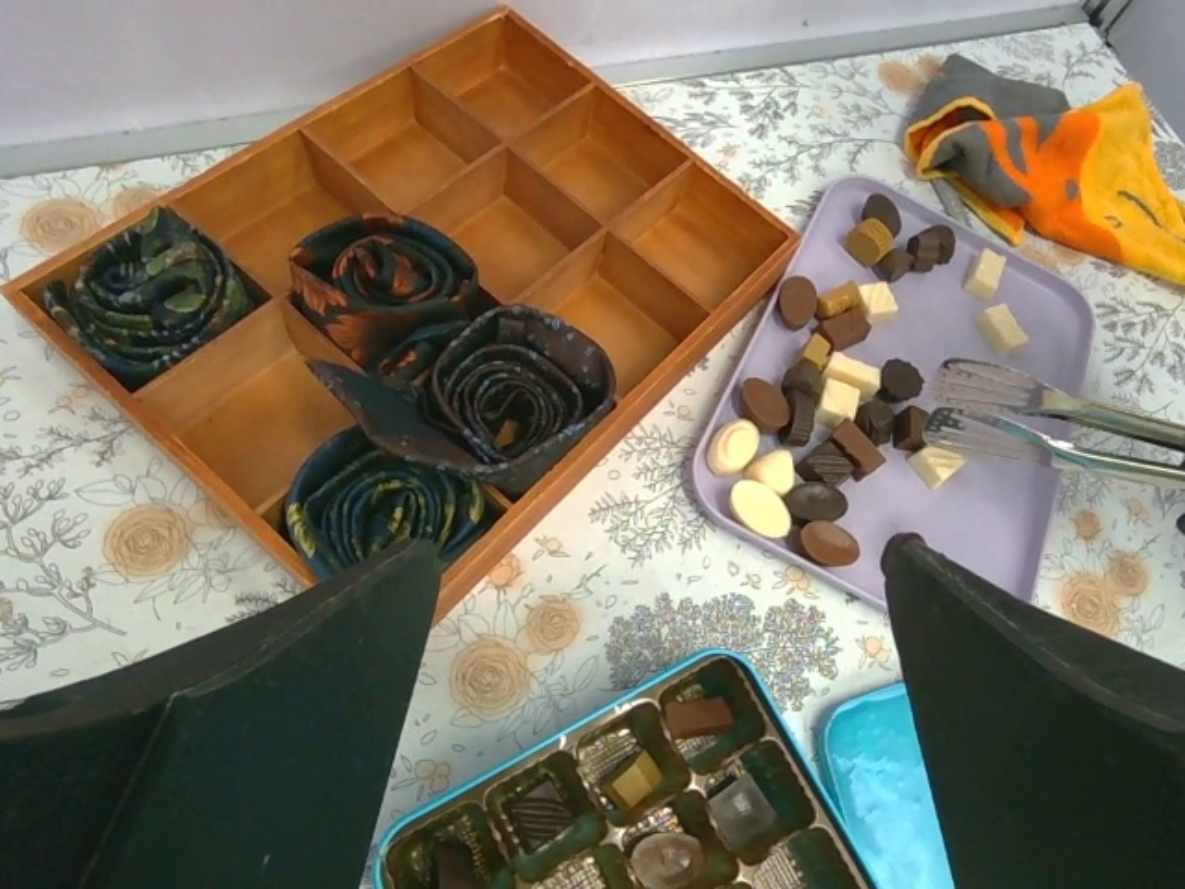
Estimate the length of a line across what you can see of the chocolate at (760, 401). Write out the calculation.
Real span ~ 3.7 cm
Opposite edges: (739, 385), (787, 423)
Span in the image = sqrt((787 - 739)**2 + (423 - 385)**2) = 61 px
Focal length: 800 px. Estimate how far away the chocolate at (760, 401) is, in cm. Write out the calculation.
Depth = focal length * real span / span in the image = 800 * 3.7 / 61 = 48.5 cm
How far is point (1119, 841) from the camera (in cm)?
7.3
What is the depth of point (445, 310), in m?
0.401
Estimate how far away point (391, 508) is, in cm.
38.7
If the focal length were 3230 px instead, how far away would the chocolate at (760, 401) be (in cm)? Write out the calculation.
Depth = focal length * real span / span in the image = 3230 * 3.7 / 61 = 195.9 cm
